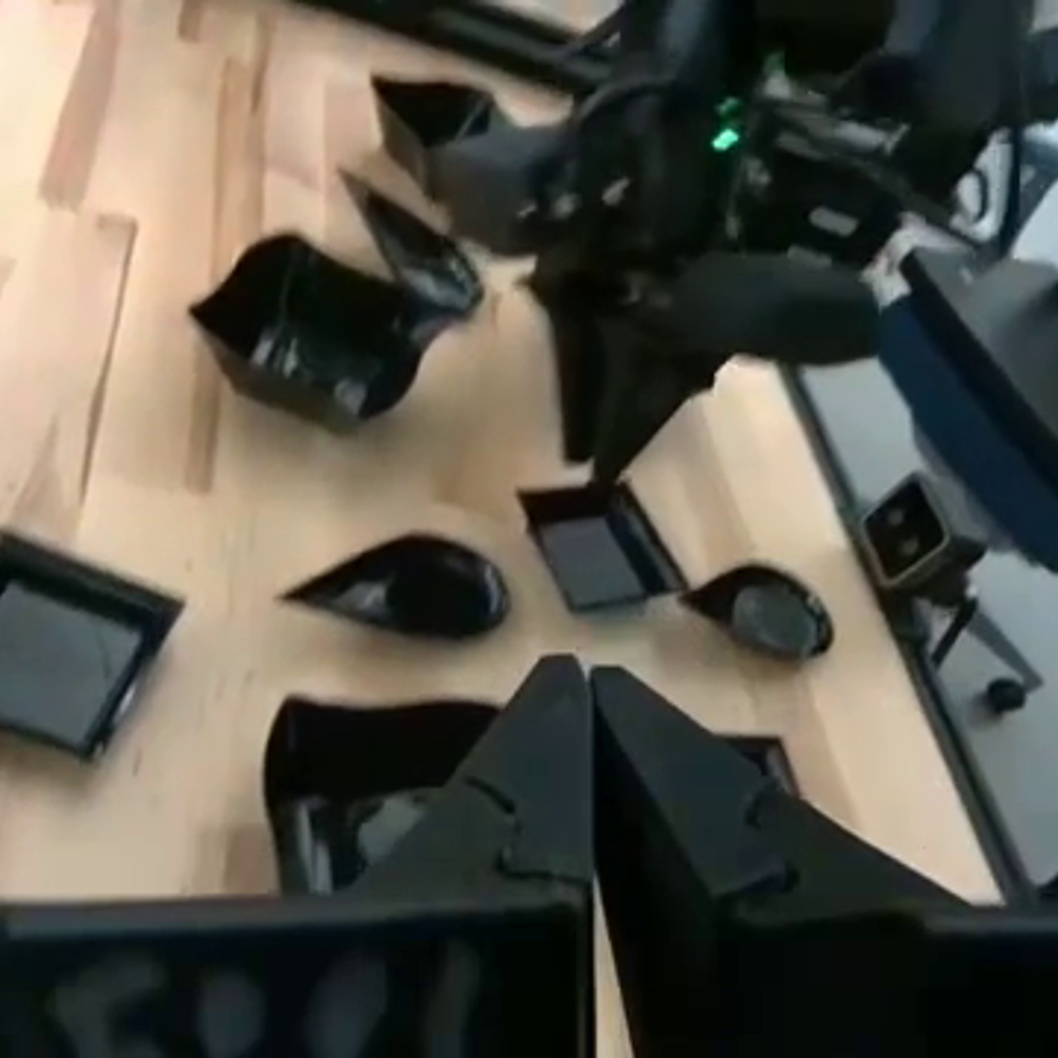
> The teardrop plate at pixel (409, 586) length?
At full length, the teardrop plate at pixel (409, 586) measures close to 6.6 centimetres.
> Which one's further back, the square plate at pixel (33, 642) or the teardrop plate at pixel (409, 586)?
From the camera's viewpoint, the farther of the square plate at pixel (33, 642) and the teardrop plate at pixel (409, 586) is the teardrop plate.
